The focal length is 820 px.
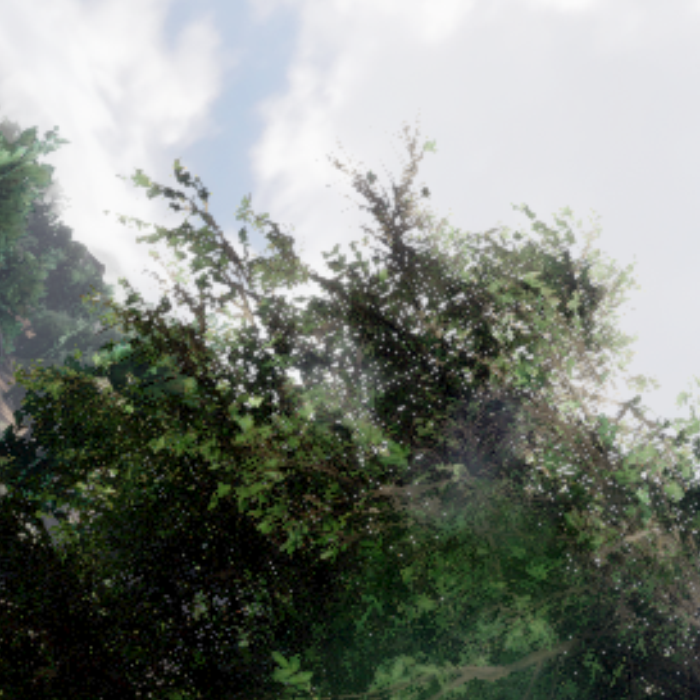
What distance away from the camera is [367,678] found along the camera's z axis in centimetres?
371

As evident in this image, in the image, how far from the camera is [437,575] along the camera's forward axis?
210 centimetres

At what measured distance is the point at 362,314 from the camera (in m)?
4.40

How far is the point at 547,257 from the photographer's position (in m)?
5.82

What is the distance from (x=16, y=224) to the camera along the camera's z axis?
109 ft
